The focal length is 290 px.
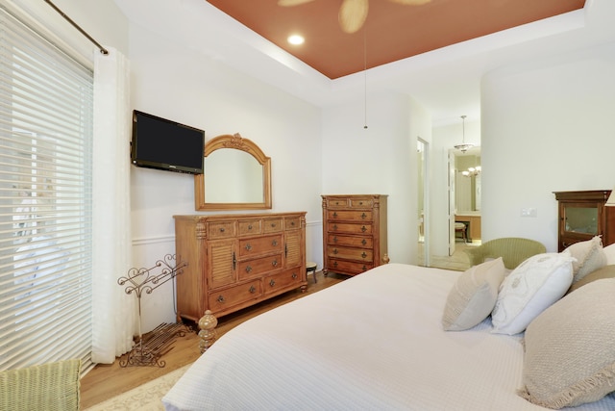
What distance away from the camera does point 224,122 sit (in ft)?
10.9

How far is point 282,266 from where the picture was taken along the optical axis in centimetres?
342

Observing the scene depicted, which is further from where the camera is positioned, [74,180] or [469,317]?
[74,180]

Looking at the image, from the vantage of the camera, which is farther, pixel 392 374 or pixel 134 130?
pixel 134 130

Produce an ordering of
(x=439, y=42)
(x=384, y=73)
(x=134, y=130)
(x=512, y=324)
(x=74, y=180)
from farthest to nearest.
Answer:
(x=384, y=73) > (x=439, y=42) > (x=134, y=130) > (x=74, y=180) > (x=512, y=324)

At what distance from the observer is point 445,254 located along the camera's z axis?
590 centimetres

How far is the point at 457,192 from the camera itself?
909cm

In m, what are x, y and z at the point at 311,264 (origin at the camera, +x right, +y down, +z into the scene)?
(0.06, 0.85, 4.27)

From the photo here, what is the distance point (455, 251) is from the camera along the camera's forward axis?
6.54 meters

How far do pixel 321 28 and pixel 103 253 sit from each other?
9.05 ft

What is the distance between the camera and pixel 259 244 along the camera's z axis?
10.2 feet

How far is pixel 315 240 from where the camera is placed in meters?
4.73

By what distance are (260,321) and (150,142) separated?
1.92 meters

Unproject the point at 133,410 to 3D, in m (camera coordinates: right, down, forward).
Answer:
(-0.97, 1.13, 1.62)

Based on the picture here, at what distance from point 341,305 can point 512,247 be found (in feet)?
8.65

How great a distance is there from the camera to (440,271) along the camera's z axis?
2221 mm

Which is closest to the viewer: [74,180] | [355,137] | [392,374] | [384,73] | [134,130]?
[392,374]

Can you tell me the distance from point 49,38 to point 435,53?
11.4 feet

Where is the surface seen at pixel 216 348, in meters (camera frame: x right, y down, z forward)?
(-0.38, 0.60, 1.22)

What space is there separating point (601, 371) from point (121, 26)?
3.36m

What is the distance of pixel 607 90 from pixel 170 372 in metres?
4.55

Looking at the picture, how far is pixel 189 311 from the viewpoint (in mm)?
2674

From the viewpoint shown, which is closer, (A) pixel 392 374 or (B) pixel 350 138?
(A) pixel 392 374
